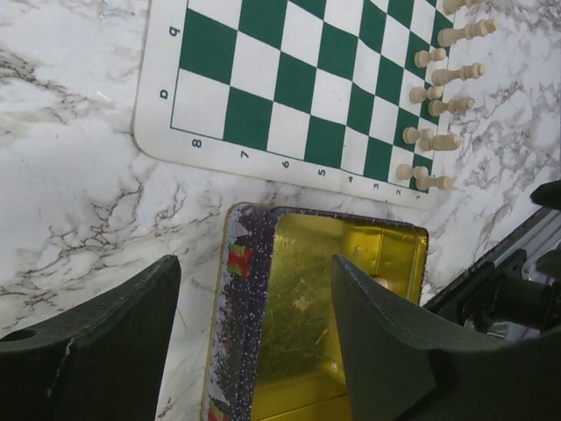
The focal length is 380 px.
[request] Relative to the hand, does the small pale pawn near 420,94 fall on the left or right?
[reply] Relative to the end effector, the small pale pawn near 420,94 falls on the right.
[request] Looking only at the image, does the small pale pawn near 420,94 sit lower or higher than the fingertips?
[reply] In the image, the small pale pawn near 420,94 appears higher than the fingertips.
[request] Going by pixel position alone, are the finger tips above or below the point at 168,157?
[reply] The finger tips appear below the point at 168,157 in the picture.
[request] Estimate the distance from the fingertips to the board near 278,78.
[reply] Measured from the fingertips, the board near 278,78 is 0.174 m away.
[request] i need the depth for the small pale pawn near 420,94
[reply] The small pale pawn near 420,94 is at a depth of 0.368 m.
